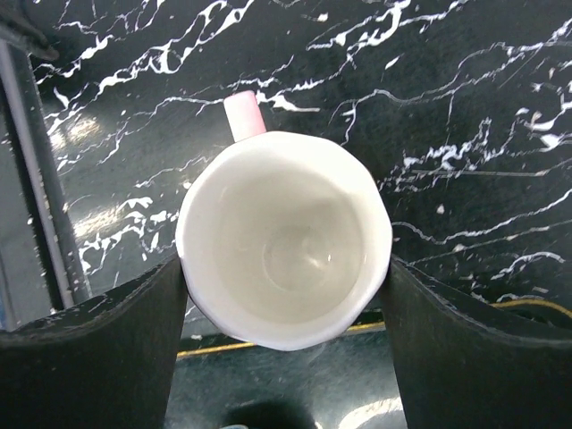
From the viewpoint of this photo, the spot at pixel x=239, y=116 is 15.5 centimetres away.
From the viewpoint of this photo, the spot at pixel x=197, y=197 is 13.7 centimetres away.
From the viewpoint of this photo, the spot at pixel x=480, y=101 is 21.8 centimetres away.
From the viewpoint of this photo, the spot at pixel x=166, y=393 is 11.8 centimetres away.
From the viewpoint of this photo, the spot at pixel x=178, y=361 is 27.3 centimetres away.
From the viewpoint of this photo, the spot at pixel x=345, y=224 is 14.9 centimetres away.
